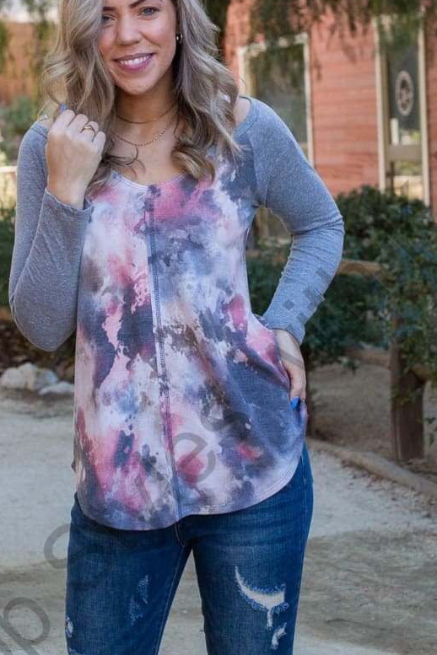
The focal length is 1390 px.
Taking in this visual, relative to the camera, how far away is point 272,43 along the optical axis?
10.0 meters

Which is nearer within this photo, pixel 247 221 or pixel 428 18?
pixel 247 221

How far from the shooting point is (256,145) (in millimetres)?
2221

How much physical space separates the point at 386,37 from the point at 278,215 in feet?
28.9

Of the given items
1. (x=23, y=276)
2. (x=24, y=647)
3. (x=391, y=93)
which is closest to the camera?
(x=23, y=276)

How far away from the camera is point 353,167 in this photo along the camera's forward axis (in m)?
14.0

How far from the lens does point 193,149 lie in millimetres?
2158

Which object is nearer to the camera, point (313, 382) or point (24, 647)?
point (24, 647)

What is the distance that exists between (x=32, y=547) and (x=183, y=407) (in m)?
3.22

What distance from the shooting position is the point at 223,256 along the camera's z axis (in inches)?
84.3

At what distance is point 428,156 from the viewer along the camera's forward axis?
1266 centimetres

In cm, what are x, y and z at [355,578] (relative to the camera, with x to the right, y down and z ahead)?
(48, 88, 480)

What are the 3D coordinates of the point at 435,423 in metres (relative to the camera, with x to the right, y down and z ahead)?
(1.09, 0.48, 6.99)

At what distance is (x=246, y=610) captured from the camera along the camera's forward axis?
212 centimetres

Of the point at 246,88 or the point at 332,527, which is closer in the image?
the point at 332,527

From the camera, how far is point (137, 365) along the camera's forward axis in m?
2.12

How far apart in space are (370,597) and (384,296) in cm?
181

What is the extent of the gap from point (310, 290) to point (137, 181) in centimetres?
35

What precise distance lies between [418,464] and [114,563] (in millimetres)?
4453

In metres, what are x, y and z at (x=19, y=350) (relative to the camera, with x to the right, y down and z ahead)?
(-1.37, 0.16, 9.54)

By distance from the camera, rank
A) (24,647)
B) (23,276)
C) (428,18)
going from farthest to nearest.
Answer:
(428,18), (24,647), (23,276)

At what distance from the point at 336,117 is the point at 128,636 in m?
12.5

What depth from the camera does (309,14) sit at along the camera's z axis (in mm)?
11104
